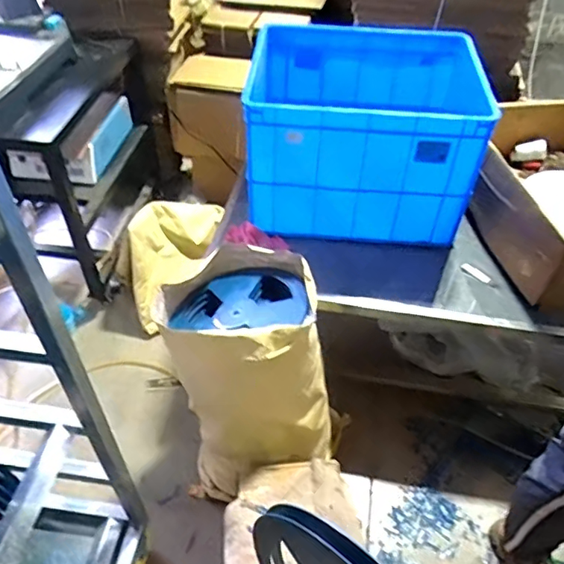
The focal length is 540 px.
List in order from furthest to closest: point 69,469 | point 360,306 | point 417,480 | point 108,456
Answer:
1. point 417,480
2. point 360,306
3. point 69,469
4. point 108,456

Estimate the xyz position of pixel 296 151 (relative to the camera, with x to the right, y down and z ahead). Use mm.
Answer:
(34, -304, 1258)

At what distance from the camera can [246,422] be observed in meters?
1.158

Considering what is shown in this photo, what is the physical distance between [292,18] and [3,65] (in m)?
1.056

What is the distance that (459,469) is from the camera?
4.734 feet

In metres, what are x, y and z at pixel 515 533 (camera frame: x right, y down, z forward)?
(0.487, 0.525, 1.133)

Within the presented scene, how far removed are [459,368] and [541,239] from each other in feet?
1.669

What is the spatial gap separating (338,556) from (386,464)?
106.7 cm

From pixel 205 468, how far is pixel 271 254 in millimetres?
580

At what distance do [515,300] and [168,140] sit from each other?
1.333 metres

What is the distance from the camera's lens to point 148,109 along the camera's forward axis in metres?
1.928

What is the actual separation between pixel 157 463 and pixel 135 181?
41.50 inches

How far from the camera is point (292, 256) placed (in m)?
1.203

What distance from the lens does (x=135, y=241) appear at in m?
1.607

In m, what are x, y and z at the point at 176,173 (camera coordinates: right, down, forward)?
(-0.409, -0.420, 2.099)

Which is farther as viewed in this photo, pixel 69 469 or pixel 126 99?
pixel 126 99

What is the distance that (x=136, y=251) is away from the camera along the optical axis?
5.343 ft

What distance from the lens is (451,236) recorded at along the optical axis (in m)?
1.417

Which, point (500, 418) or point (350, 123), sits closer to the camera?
point (350, 123)

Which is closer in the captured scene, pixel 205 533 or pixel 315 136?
pixel 315 136

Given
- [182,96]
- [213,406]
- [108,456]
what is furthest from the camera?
[182,96]

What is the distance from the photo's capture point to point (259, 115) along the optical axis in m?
1.206

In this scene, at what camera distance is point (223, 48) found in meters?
2.088
